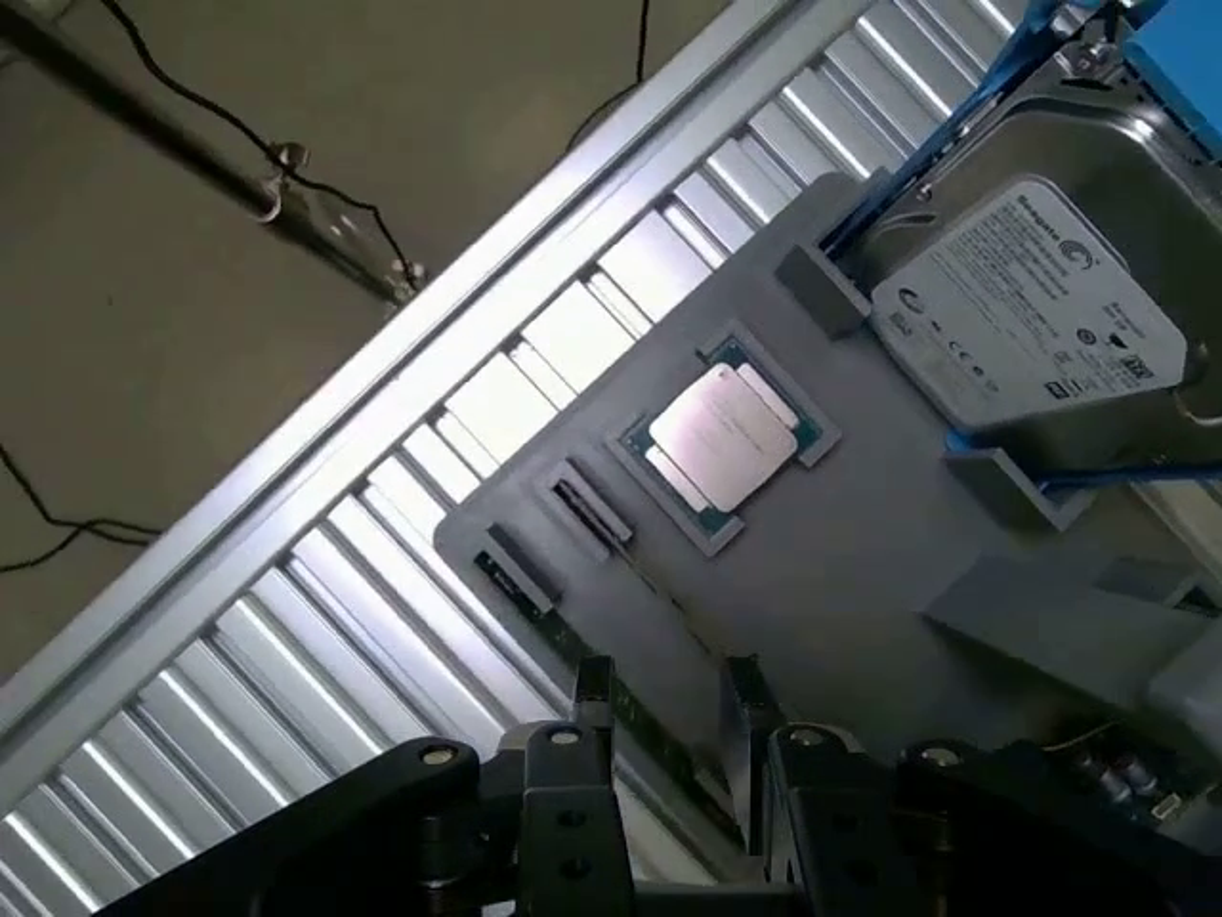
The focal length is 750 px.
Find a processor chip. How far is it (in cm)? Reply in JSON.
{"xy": [726, 436], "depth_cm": 26.3}
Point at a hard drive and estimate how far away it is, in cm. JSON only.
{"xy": [1032, 306], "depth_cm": 18.8}
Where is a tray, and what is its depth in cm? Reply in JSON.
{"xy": [862, 572], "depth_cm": 27.6}
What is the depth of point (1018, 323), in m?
0.197
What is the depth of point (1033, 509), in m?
0.241
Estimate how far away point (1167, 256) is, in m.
0.146
